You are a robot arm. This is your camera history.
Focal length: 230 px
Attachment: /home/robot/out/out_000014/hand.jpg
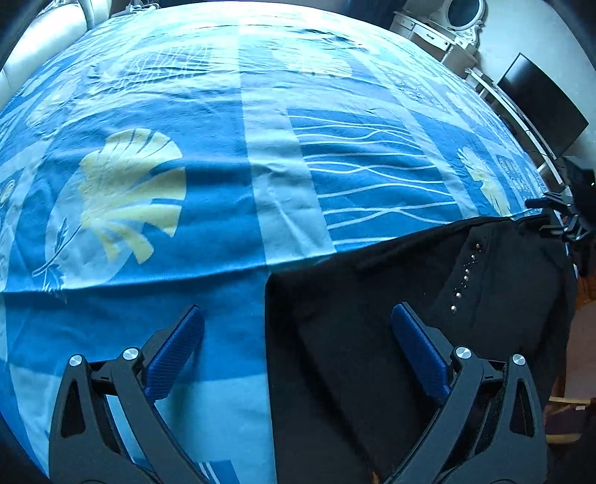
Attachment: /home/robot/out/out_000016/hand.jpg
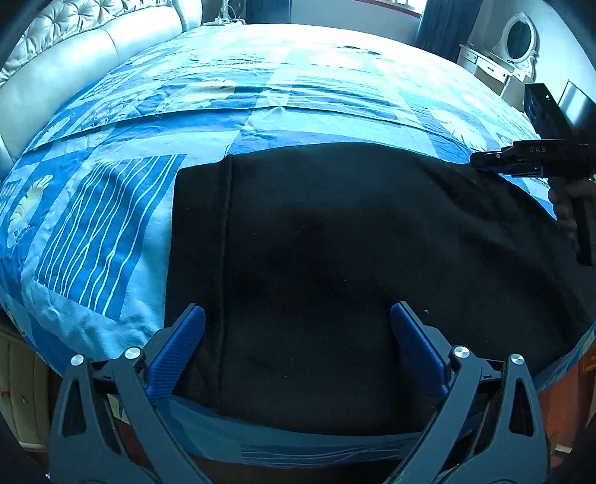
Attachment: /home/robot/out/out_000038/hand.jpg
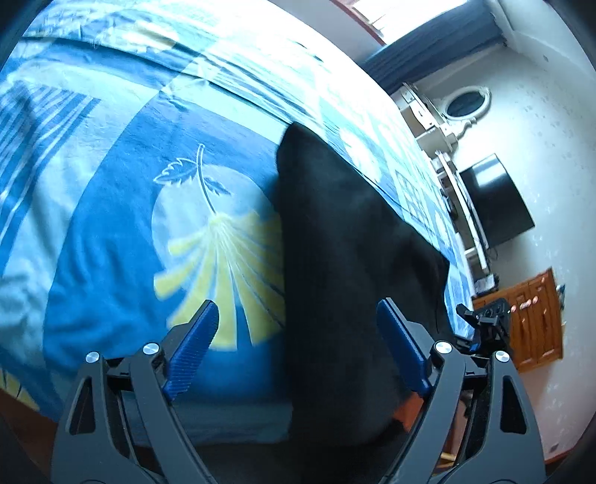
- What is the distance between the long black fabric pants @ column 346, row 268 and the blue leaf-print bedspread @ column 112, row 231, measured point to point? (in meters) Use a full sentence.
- The actual distance between the long black fabric pants @ column 346, row 268 and the blue leaf-print bedspread @ column 112, row 231 is close to 0.158 metres.
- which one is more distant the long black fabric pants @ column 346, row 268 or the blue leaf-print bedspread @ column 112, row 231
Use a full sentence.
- Between the long black fabric pants @ column 346, row 268 and the blue leaf-print bedspread @ column 112, row 231, the object deeper in the scene is the long black fabric pants.
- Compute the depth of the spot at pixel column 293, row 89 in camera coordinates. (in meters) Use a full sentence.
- The distance between the lens and the spot at pixel column 293, row 89 is 0.332 metres.
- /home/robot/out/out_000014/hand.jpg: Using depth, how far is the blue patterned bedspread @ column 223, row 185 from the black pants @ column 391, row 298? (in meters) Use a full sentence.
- The blue patterned bedspread @ column 223, row 185 and the black pants @ column 391, row 298 are 0.122 metres apart.
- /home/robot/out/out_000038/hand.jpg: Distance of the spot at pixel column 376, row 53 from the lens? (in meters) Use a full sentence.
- Seen from the camera, the spot at pixel column 376, row 53 lies at a depth of 2.011 metres.
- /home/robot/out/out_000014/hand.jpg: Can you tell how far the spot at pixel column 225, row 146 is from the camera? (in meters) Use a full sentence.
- From the lens, the spot at pixel column 225, row 146 is about 0.150 metres away.
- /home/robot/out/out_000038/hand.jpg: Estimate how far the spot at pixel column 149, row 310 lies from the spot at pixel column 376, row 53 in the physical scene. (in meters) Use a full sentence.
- The straight-line distance between the spot at pixel column 376, row 53 and the spot at pixel column 149, row 310 is 3.219 metres.
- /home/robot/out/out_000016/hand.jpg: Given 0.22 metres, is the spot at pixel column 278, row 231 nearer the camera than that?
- Yes.
